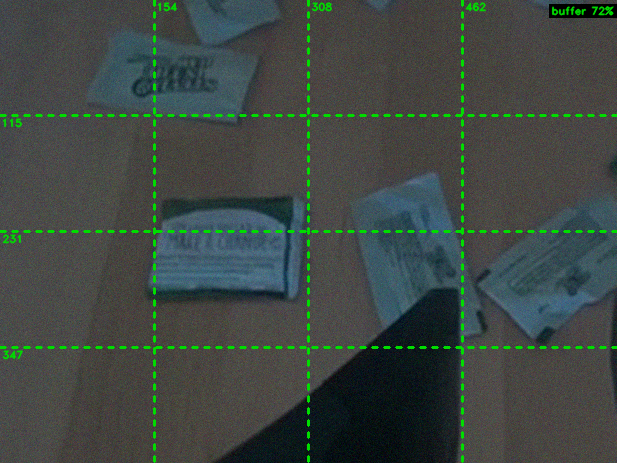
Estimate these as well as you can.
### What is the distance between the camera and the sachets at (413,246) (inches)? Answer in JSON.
{"value_in": 10.7}

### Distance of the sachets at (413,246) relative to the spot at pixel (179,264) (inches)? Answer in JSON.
{"value_in": 3.3}

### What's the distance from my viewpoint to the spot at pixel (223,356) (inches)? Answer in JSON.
{"value_in": 10.5}

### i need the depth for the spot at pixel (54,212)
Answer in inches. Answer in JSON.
{"value_in": 11.9}

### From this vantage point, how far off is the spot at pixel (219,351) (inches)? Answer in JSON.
{"value_in": 10.6}

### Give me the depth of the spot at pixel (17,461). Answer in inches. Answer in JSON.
{"value_in": 10.3}

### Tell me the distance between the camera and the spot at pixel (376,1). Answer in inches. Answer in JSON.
{"value_in": 12.8}

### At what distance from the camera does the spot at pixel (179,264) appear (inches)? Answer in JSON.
{"value_in": 11.1}

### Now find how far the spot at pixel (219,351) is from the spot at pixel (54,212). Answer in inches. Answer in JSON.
{"value_in": 3.3}

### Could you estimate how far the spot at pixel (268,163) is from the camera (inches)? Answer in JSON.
{"value_in": 11.7}

